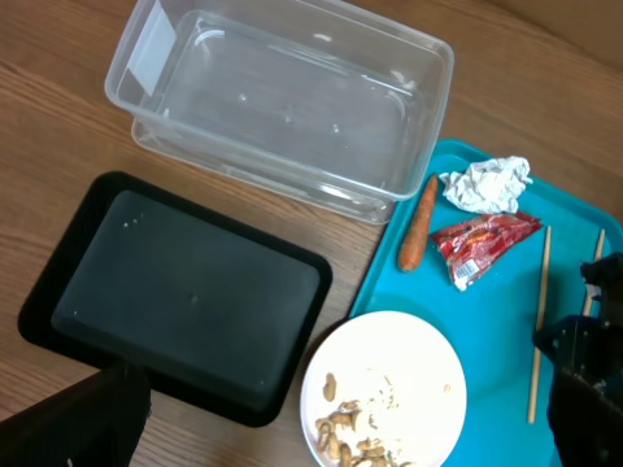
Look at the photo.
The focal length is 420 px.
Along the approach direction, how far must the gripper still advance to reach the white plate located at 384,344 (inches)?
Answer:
11.8 in.
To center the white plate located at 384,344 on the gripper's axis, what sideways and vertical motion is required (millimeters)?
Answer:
Right by 38 mm; down by 245 mm.
